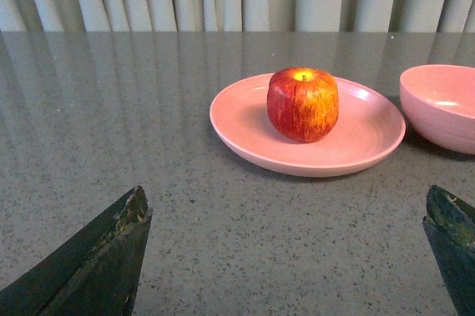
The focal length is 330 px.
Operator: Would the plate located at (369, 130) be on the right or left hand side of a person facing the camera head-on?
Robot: left
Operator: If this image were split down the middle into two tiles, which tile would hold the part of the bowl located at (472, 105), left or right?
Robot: right
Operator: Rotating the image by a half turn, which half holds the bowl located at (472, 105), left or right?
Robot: left
